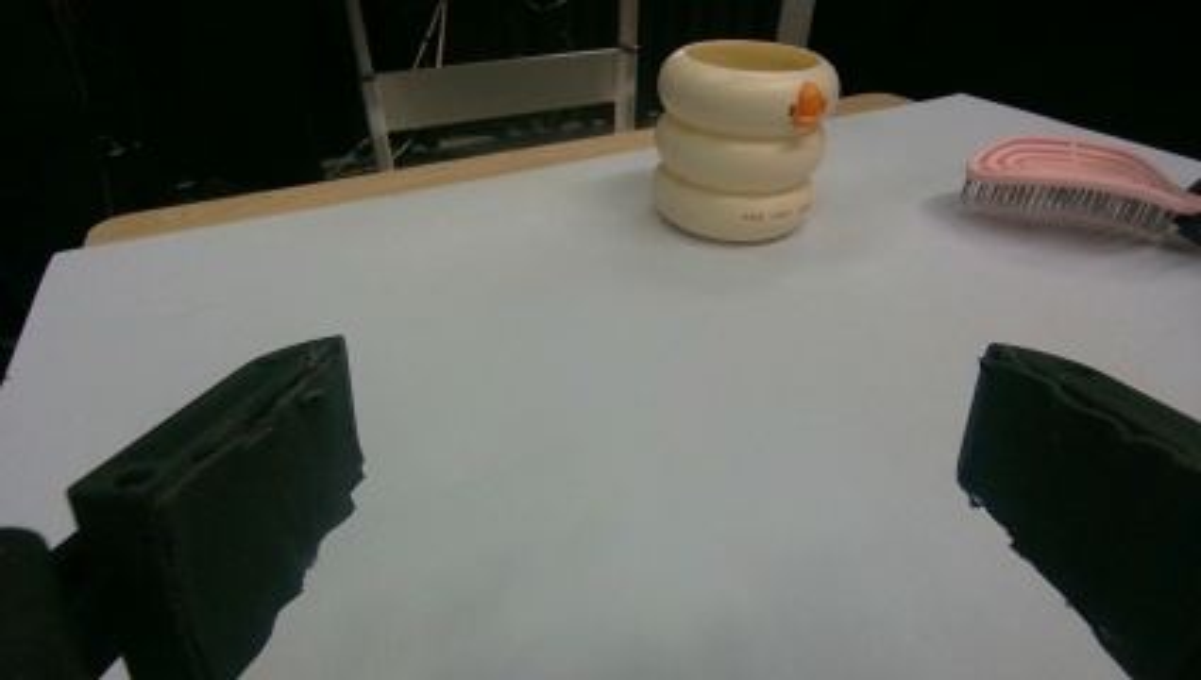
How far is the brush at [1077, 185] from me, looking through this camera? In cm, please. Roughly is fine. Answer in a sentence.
The picture puts the brush at [1077, 185] at a depth of 37 cm.
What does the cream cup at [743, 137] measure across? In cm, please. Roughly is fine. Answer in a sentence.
Edge to edge, the cream cup at [743, 137] spans 10 cm.
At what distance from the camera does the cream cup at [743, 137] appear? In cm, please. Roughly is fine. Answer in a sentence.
The cream cup at [743, 137] sits 34 cm from the camera.
